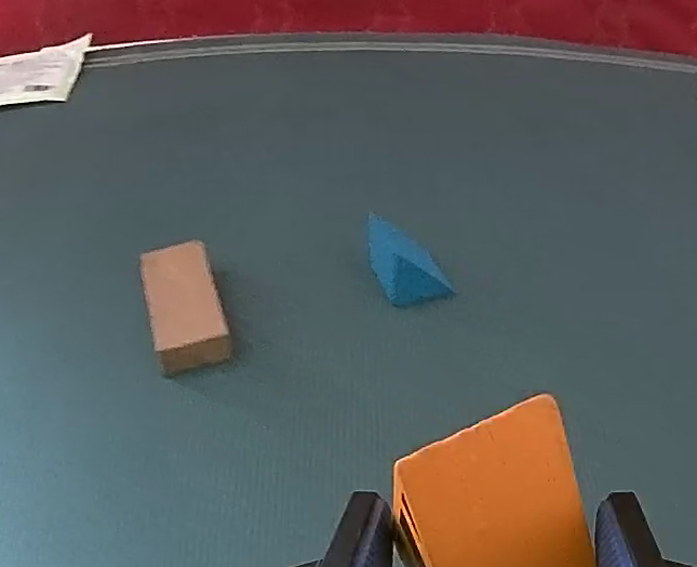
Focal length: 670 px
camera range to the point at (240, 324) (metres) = 0.260
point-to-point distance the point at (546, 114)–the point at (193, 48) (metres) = 0.280
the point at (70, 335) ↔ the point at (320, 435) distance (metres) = 0.115
